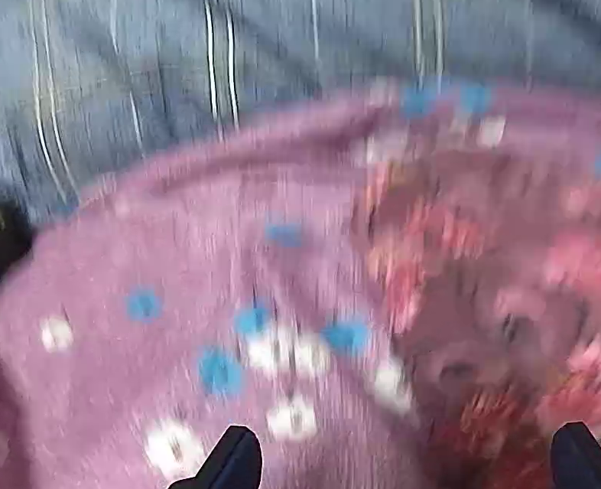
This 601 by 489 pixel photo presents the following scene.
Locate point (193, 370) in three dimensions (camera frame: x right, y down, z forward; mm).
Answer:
(-51, 55, 211)

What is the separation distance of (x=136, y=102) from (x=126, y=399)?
219 mm

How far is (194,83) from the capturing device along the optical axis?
0.33 m

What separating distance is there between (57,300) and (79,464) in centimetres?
12.4

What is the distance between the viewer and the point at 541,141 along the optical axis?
1.044 ft

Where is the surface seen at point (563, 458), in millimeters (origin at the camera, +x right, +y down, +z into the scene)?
(58, 48, 89)

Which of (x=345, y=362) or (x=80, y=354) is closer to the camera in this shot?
(x=345, y=362)

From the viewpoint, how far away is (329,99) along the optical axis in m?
0.33

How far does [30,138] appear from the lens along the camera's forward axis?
1.107 ft

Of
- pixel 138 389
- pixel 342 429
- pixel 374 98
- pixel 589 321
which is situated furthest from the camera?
pixel 374 98

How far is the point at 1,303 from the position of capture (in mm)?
278

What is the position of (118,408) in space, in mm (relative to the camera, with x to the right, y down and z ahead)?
(-87, 70, 201)

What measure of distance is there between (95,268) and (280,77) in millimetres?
176

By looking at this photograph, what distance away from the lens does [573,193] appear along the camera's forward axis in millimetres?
202

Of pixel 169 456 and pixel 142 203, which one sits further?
pixel 142 203

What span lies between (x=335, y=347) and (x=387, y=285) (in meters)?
0.04

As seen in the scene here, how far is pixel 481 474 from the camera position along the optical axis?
0.14 metres

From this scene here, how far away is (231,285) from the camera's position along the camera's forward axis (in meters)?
0.25

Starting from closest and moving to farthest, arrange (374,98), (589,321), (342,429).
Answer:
(589,321)
(342,429)
(374,98)

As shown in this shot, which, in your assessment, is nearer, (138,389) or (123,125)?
(138,389)

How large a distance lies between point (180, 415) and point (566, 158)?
1.015 ft

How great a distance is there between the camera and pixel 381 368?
191mm

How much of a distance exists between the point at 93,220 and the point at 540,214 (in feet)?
0.98
